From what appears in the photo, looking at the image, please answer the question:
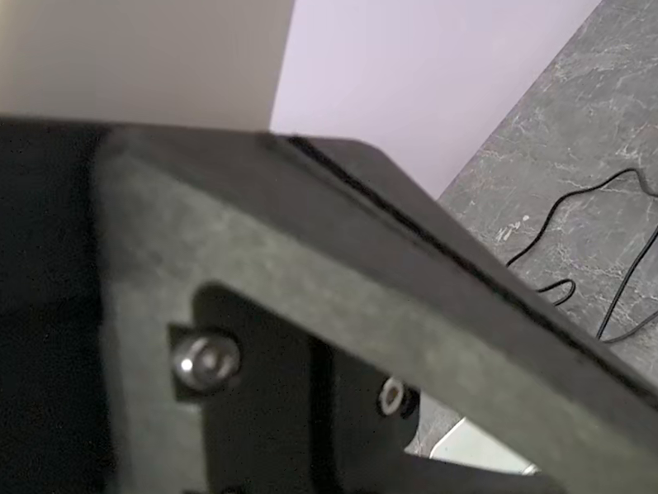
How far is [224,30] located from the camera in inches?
4.05

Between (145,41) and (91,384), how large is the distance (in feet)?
0.155

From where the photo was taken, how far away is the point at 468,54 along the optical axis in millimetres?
629

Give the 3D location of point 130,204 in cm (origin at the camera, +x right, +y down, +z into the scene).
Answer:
(-2.2, -0.4, 7.4)

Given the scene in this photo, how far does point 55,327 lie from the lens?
0.083m

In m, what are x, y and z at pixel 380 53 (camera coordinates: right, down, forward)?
(0.061, -0.189, 0.622)

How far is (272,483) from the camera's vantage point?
83mm

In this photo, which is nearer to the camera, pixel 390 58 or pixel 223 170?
pixel 223 170

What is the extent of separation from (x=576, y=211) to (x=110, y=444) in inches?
15.60

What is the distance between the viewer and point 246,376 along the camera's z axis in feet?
0.258

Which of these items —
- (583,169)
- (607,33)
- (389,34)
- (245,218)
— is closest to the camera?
(245,218)

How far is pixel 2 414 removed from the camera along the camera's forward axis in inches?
3.19

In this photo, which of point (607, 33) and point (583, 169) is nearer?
point (583, 169)

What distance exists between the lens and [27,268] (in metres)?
0.075

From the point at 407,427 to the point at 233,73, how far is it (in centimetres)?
6.7

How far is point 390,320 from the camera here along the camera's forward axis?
5.9 cm

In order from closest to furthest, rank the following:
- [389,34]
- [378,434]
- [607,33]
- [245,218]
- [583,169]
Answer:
1. [245,218]
2. [378,434]
3. [583,169]
4. [607,33]
5. [389,34]

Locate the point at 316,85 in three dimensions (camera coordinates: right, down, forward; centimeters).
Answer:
(-0.5, -15.5, 63.0)

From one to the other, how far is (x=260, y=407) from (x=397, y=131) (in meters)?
0.596

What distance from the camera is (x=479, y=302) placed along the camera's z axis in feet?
0.205

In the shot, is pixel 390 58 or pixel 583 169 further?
pixel 390 58

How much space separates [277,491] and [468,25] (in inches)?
24.22

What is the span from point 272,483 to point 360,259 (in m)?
0.039
